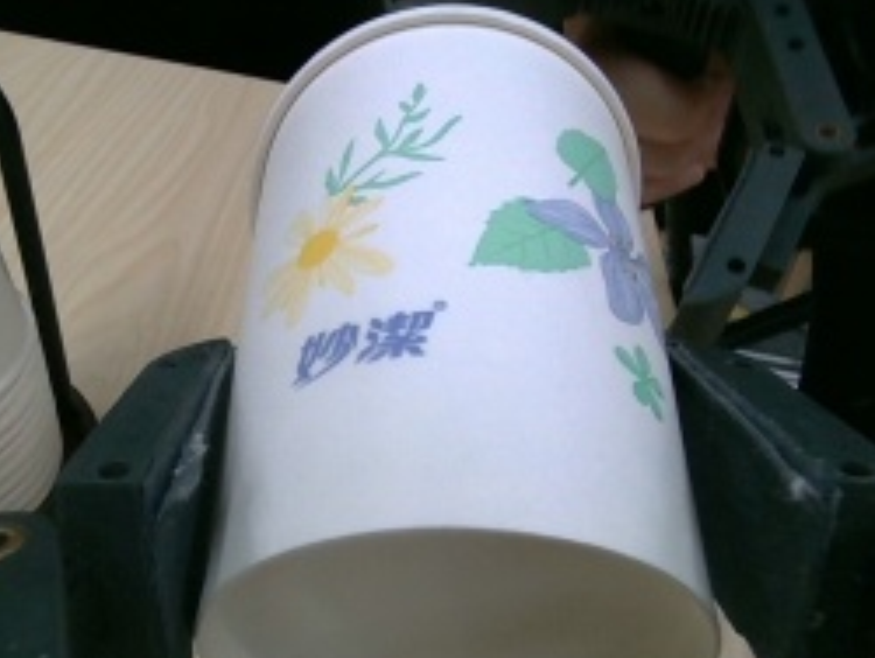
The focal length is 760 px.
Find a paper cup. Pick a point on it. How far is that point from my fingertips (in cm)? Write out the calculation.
Where the fingertips would meet: at (436, 397), depth ~ 11.4 cm
Paper cup: at (460, 610), depth ~ 7.1 cm
Forward = object depth - fingertip depth = 7.1 - 11.4 = -4.3 cm
Right of the fingertips ~ -0.1 cm
Down from the fingertips ~ 1.7 cm
Straight-line distance = sqrt(forward**2 + right**2 + down**2) = sqrt((-4.3)**2 + (-0.1)**2 + 1.7**2) = 4.6 cm
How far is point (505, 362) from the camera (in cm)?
6.9
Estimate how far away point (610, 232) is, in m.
0.085
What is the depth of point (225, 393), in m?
0.086
